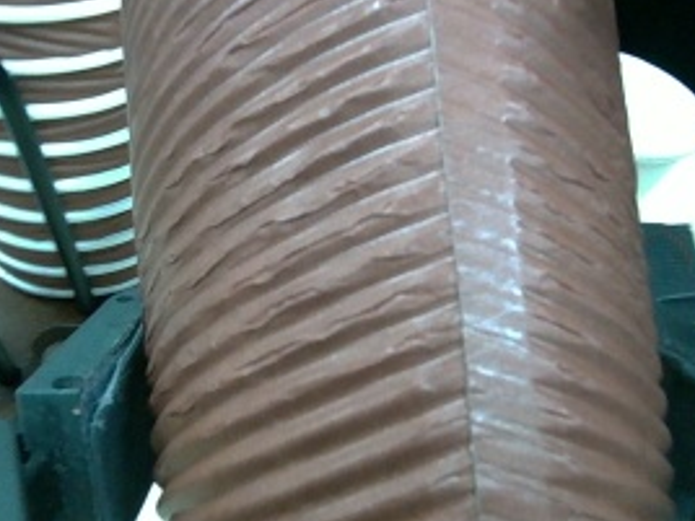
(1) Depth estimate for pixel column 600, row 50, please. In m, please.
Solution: ~0.067m
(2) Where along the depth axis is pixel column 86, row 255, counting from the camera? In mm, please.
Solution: ~200mm
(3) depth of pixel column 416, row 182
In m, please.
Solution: ~0.053m
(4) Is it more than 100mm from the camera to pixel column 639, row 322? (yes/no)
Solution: No
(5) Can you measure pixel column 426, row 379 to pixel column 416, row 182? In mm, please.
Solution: ~18mm
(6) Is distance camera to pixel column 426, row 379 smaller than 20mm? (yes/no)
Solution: No
